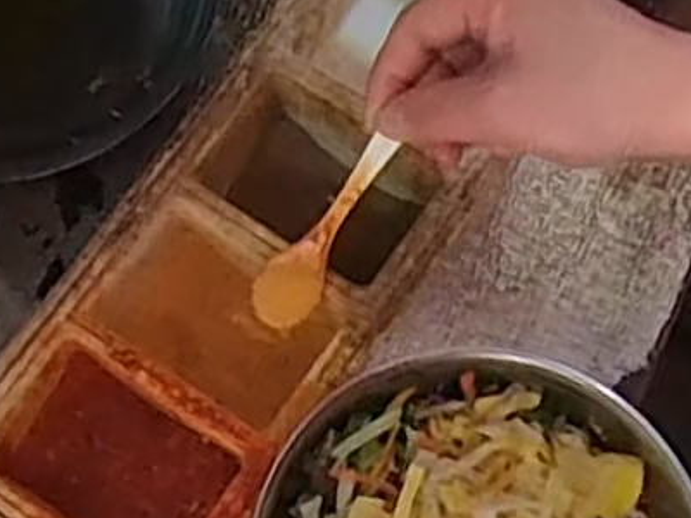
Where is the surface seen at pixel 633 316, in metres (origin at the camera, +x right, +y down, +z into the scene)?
(0.132, 0.027, 0.514)

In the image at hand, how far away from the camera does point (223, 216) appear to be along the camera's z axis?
45.9 centimetres

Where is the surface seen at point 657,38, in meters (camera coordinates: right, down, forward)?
(0.101, -0.071, 0.366)

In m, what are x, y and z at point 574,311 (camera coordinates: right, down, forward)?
(0.106, 0.024, 0.517)

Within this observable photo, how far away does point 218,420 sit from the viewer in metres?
0.433

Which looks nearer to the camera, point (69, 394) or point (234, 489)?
point (234, 489)

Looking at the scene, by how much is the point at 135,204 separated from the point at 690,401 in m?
0.879

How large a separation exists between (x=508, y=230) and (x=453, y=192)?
0.259 ft

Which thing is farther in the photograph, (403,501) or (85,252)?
(85,252)

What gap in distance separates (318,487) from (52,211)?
0.666 feet

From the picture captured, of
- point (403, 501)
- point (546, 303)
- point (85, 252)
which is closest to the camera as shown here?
point (403, 501)

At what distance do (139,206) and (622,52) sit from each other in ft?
0.668

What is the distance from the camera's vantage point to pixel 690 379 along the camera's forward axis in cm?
120.0

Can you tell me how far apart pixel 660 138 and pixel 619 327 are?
0.162 metres

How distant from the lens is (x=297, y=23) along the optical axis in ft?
1.594

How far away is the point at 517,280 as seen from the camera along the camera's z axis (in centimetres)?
52.4

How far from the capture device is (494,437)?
1.393 ft

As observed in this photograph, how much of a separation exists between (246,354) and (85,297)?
81 mm

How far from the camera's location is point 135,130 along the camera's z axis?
21.49 inches

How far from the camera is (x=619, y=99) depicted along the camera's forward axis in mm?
361

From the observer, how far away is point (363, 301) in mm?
448

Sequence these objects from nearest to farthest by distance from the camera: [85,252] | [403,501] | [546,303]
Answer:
1. [403,501]
2. [85,252]
3. [546,303]

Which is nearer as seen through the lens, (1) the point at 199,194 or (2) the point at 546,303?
(1) the point at 199,194
